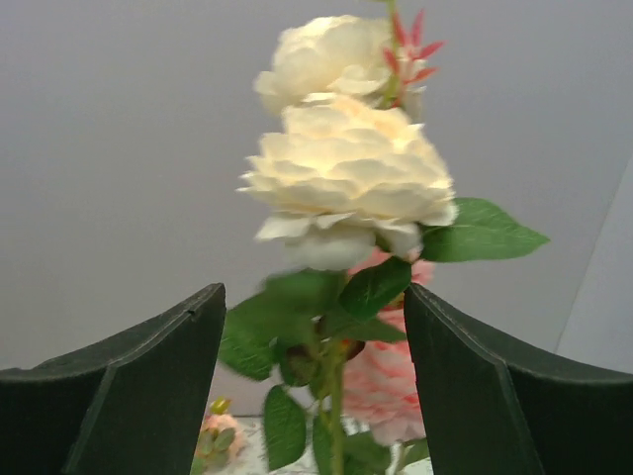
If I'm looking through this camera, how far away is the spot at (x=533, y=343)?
23.3 in from the camera.
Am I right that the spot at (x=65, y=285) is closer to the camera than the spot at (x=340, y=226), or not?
No
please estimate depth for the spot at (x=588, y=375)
It's about 2.4 in away.
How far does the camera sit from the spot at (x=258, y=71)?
Looks like 17.1 in.
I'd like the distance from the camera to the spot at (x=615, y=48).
The camera is 16.3 in from the spot at (x=615, y=48).
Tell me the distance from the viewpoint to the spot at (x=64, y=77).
Maybe 17.3 in.
